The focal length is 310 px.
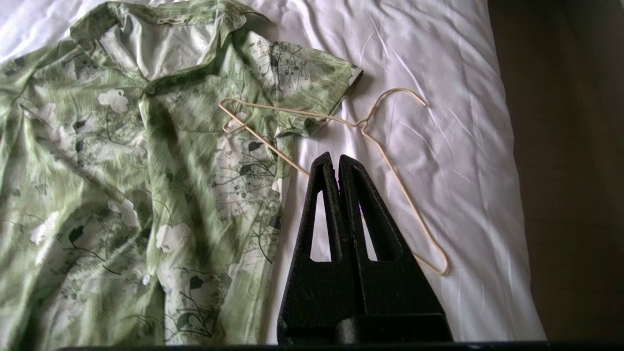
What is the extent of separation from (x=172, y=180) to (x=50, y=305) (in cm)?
19.8

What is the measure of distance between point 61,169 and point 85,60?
0.23 meters

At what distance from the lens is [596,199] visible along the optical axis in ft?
3.32

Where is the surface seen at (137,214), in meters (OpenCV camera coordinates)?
(-0.236, 0.050, 0.419)

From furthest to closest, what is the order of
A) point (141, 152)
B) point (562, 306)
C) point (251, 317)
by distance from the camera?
point (562, 306), point (141, 152), point (251, 317)

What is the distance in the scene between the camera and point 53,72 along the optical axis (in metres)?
0.53

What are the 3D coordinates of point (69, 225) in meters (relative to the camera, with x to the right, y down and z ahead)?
(-0.311, 0.062, 0.397)

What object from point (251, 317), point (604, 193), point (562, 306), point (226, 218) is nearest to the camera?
point (251, 317)

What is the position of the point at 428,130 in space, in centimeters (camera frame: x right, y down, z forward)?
(16.9, -6.9, 46.1)

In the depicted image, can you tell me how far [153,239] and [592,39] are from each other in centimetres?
173.6

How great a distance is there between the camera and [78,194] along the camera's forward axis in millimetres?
418

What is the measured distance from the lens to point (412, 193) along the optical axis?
0.42 metres

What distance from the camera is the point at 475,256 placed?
38.0cm

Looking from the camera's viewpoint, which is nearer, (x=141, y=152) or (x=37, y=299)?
(x=37, y=299)

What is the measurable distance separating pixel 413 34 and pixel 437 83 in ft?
0.37

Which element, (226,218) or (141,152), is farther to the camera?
(141,152)

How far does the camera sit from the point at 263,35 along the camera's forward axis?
0.56 metres

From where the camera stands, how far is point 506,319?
1.164 ft

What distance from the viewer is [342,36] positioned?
1.815 feet

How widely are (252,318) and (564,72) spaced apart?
5.127 feet

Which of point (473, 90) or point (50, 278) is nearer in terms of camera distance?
point (50, 278)

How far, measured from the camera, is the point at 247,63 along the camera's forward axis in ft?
1.70

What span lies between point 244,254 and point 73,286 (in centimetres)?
20.8
